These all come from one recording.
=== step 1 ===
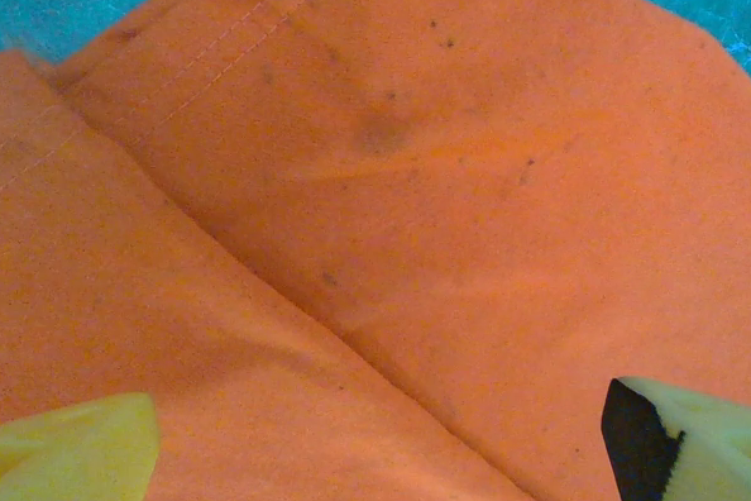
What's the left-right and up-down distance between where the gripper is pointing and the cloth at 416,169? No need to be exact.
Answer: Before approaching the cloth at 416,169, the arm must first move 11 mm right and 21 mm up.
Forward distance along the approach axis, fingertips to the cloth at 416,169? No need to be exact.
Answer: The remaining forward travel before the fingers are even with the cloth at 416,169 is 72 mm.
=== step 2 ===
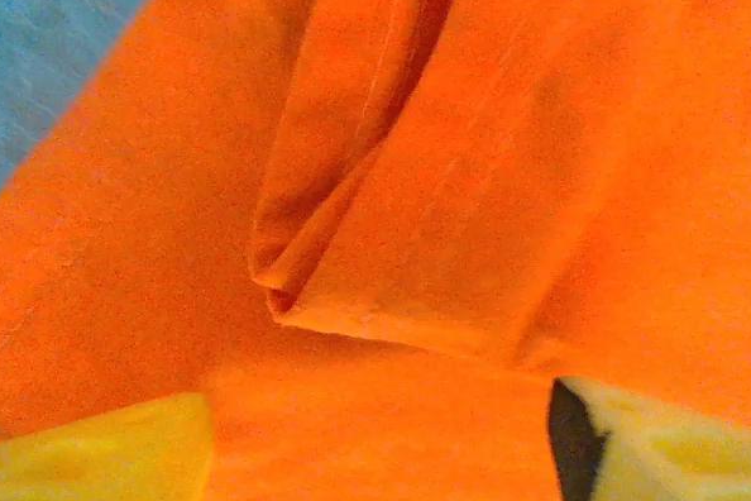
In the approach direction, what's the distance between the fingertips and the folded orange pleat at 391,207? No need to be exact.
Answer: The gripper's remaining advance to be level with the folded orange pleat at 391,207 is 18 mm.
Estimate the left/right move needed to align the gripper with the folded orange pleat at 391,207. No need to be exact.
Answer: Measured left/right from the fingertips, the folded orange pleat at 391,207 sits 2 mm right.
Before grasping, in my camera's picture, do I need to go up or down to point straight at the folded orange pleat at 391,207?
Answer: To face the folded orange pleat at 391,207 head-on, the arm should shift in its camera frame up.
